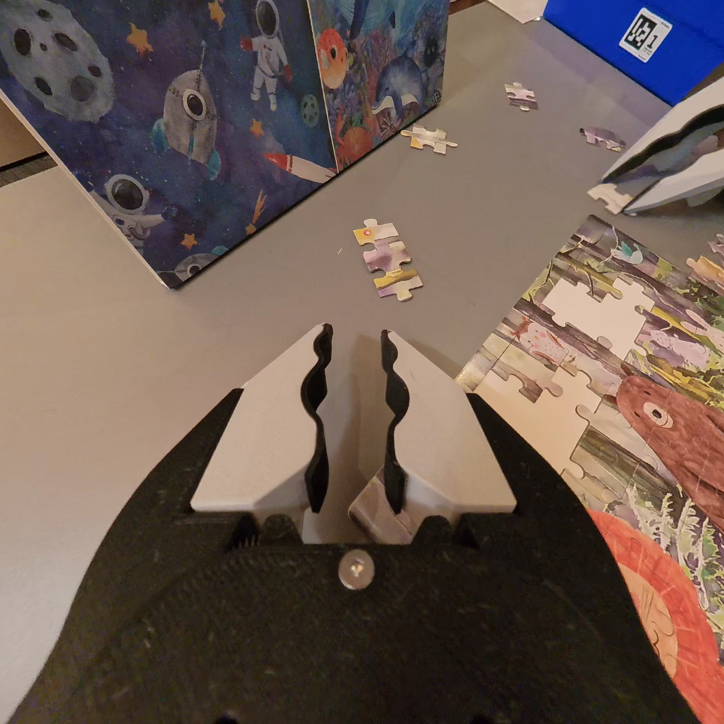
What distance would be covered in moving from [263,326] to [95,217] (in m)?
0.134

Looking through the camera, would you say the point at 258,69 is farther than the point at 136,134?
Yes

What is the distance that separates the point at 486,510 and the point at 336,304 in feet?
0.495

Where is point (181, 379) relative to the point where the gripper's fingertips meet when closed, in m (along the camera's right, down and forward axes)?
(-0.096, 0.024, 0.009)

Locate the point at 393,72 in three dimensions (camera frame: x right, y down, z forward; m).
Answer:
(0.024, -0.219, 0.230)

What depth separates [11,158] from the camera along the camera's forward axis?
205 millimetres

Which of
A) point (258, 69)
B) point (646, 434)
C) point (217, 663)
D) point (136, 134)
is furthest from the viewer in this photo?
point (646, 434)

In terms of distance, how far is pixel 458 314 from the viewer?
0.654ft

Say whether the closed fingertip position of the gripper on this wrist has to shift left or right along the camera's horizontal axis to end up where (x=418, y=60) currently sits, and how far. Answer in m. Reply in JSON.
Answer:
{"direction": "right", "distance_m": 0.045}

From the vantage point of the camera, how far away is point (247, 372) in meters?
0.167

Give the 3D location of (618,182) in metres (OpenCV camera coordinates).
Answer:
(0.233, -0.163, 0.276)

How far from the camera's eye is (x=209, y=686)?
0.039 m

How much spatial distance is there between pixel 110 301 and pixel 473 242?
23.9cm

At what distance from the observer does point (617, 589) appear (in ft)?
0.169

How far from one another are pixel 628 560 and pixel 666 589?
20mm

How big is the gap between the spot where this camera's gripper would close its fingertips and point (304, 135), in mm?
145

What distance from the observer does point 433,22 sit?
23.5 centimetres

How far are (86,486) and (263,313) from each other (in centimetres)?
11.6

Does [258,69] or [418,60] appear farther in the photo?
[418,60]

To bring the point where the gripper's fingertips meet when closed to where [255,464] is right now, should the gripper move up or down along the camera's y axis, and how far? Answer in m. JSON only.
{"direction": "down", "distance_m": 0.039}

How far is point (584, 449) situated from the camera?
0.172 meters

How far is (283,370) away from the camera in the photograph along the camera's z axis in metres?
0.104

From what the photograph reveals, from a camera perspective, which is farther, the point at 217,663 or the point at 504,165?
the point at 504,165

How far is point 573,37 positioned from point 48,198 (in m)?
0.592

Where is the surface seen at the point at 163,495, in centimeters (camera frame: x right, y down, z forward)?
(-4.2, 2.9, 6.5)

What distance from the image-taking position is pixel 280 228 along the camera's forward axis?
0.210m

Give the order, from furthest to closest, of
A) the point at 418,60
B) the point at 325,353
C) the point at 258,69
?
the point at 418,60 → the point at 258,69 → the point at 325,353
